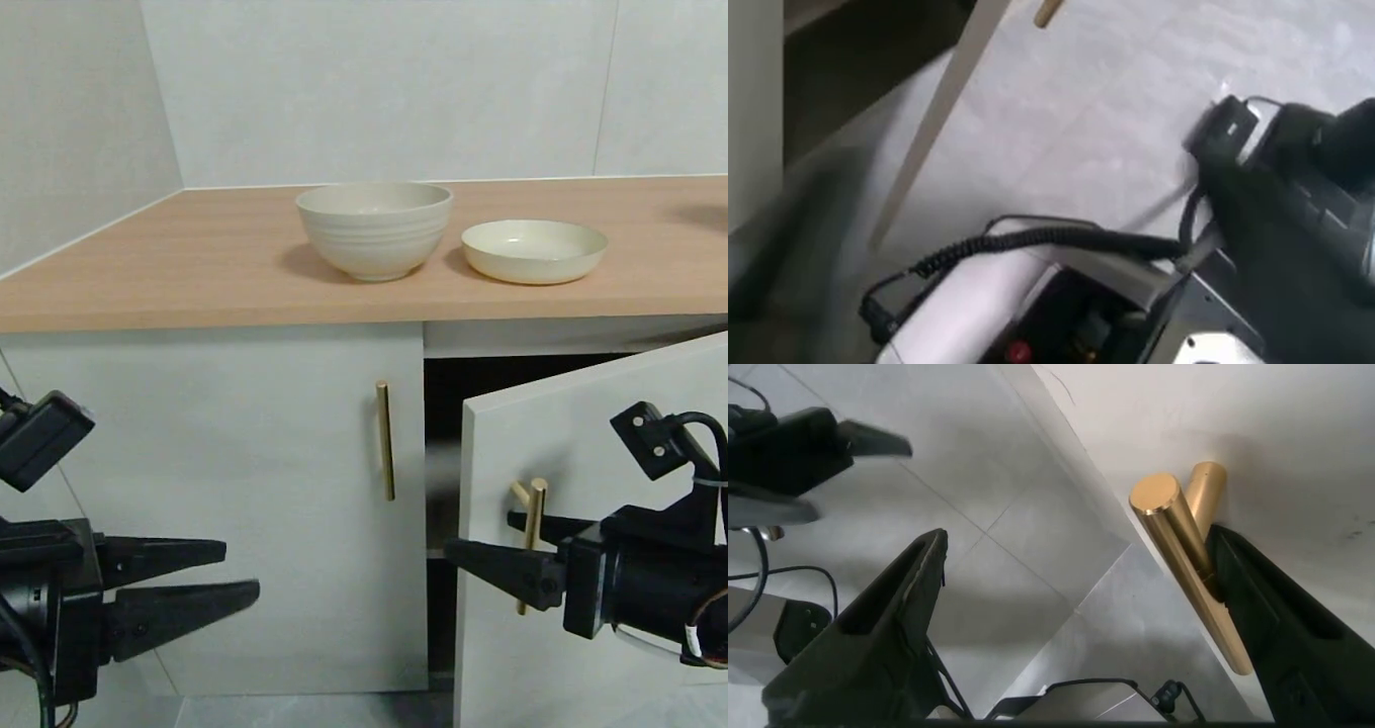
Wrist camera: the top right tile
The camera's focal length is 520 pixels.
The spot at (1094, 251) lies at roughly 67.6 centimeters from the camera.
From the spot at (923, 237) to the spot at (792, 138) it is 25.6 centimeters.
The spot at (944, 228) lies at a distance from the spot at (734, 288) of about 31.5 centimeters.
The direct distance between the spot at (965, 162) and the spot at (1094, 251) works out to 31.2 centimeters.
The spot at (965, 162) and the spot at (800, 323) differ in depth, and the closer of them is the spot at (800, 323).
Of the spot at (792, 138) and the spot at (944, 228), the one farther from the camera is the spot at (944, 228).
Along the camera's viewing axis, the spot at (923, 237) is 80.7 centimeters out.
